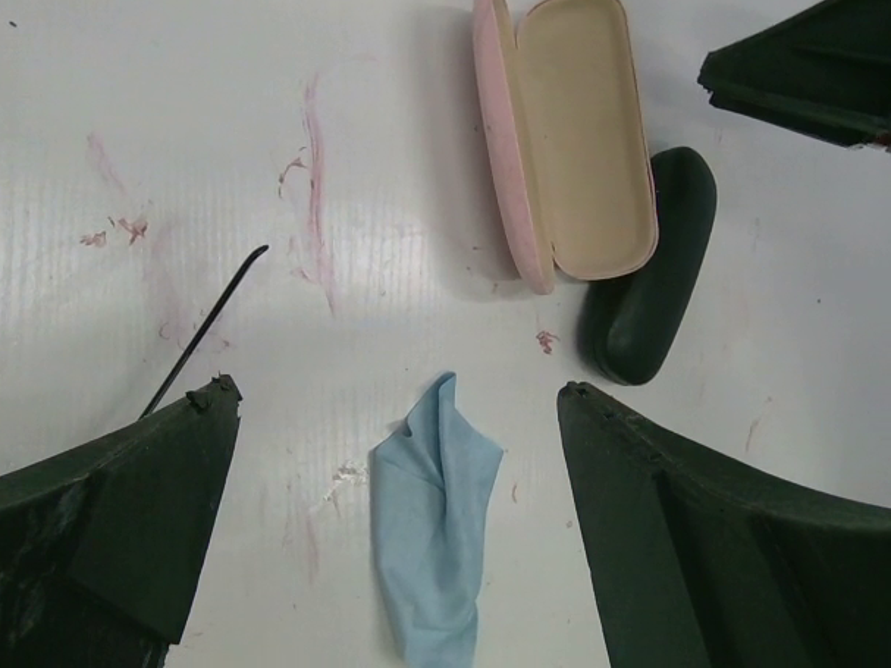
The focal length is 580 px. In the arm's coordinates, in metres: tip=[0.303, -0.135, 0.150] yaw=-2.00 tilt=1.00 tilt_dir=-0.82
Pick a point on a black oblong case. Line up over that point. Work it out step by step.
Black oblong case: pixel (631, 316)
Spot straight below the gripper: (263, 369)
Error right in the image ≈ 0.204 m
Error up in the image ≈ 0.025 m
Image right, in the arm's axes = (cos(yaw), sin(yaw)) = (cos(-2.00), sin(-2.00)) = (-0.416, -0.909)
Image up, in the arm's axes = (-sin(yaw), cos(yaw)) = (0.909, -0.416)
Move = error right × image right + error up × image up = 0.204 × (-0.416, -0.909) + 0.025 × (0.909, -0.416) = (-0.062, -0.196) m
Target = tip + move = (0.303, -0.135) + (-0.062, -0.196) = (0.241, -0.331) m
Length of the move = √((-0.062)² + (-0.196)²) = 0.206 m
Lined up before the move (within 0.02 m)? 0.206 ≥ 0.02, so no
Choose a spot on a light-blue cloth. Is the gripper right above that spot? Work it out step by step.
Light-blue cloth: pixel (436, 466)
Spot straight below the gripper: (263, 369)
Error right in the image ≈ 0.089 m
Error up in the image ≈ -0.054 m
Image right, in the arm's axes = (cos(yaw), sin(yaw)) = (cos(-2.00), sin(-2.00)) = (-0.416, -0.909)
Image up, in the arm's axes = (-sin(yaw), cos(yaw)) = (0.909, -0.416)
Move = error right × image right + error up × image up = 0.089 × (-0.416, -0.909) + (-0.054) × (0.909, -0.416) = (-0.086, -0.058) m
Target = tip + move = (0.303, -0.135) + (-0.086, -0.058) = (0.217, -0.193) m
Length of the move = √((-0.086)² + (-0.058)²) = 0.104 m
Lined up (within 0.02 m)? 0.104 ≥ 0.02, so no
